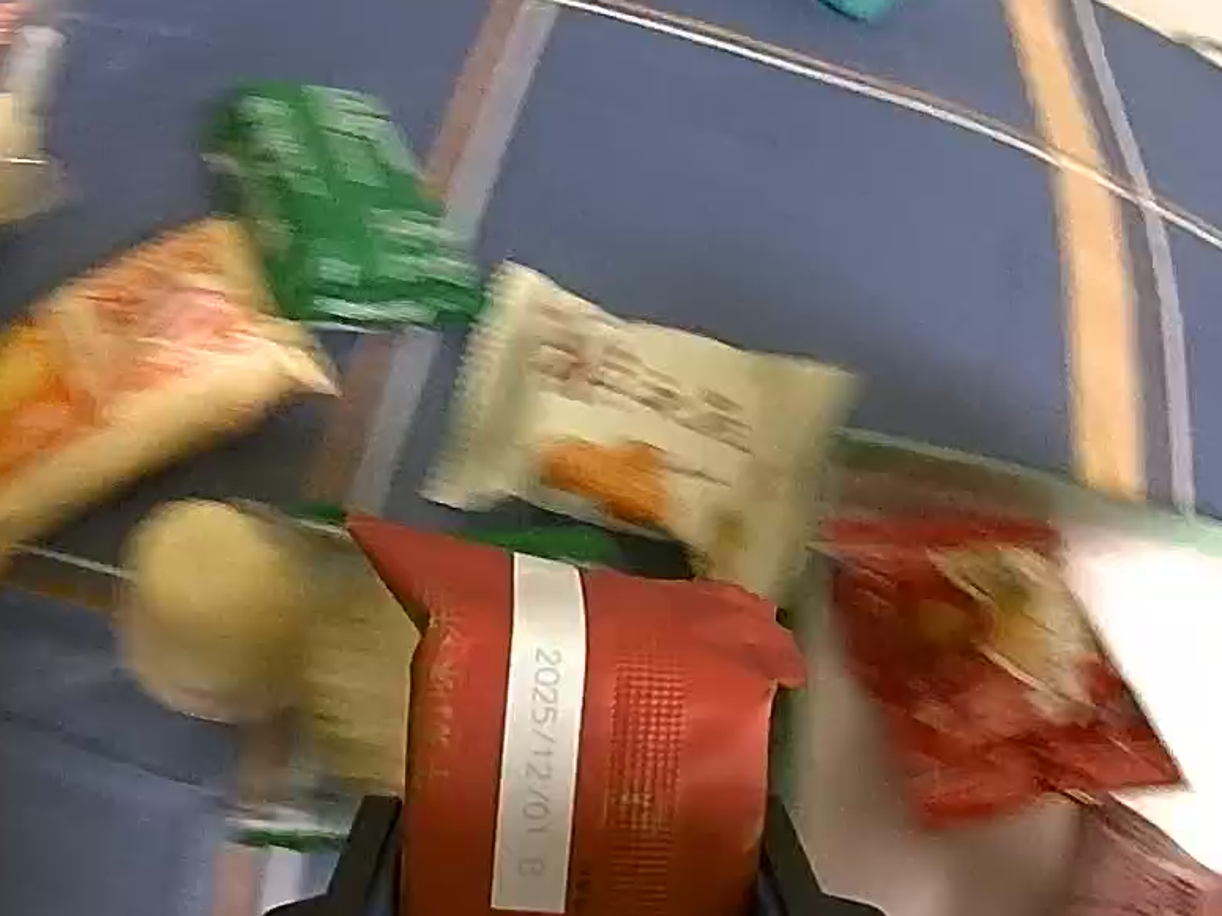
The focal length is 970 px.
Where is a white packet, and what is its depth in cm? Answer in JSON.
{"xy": [645, 421], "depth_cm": 21.3}
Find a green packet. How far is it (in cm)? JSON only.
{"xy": [336, 208], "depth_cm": 20.5}
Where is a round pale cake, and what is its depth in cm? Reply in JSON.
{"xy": [213, 599], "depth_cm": 17.1}
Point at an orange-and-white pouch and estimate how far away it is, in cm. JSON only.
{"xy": [96, 393], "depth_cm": 18.5}
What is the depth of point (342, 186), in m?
0.208
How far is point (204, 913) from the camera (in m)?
0.181
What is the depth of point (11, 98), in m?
0.200
